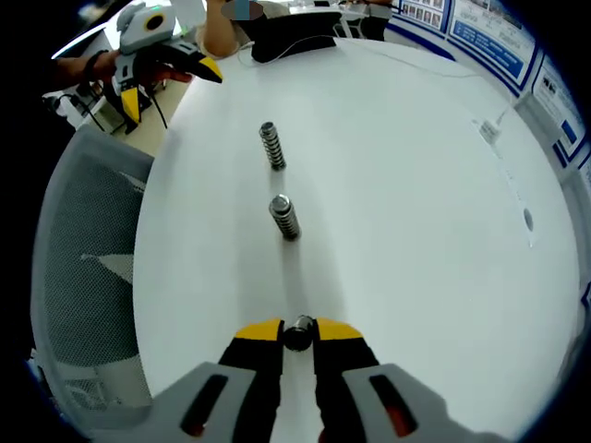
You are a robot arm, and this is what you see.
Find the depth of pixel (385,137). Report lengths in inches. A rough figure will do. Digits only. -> 8
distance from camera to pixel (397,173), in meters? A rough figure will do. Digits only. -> 0.19
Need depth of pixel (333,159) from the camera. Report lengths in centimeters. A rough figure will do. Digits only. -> 20
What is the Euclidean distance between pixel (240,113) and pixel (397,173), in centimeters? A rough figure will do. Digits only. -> 23
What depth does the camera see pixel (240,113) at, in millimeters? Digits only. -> 247
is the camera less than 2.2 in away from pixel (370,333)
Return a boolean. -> false
